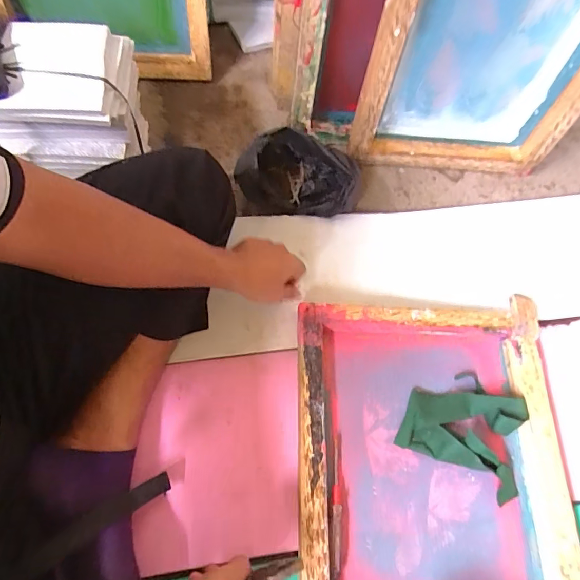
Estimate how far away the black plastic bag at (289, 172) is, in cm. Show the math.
Endpoints: (233, 171), (359, 171)
Actual size ~ 21.9 cm
Size in pixels = 359 - 233 = 126 px
Focal length ~ 410 px
Distance from the camera = focal length * actual size / size in pixels = 410 * 21.9 / 126 = 71.3 cm
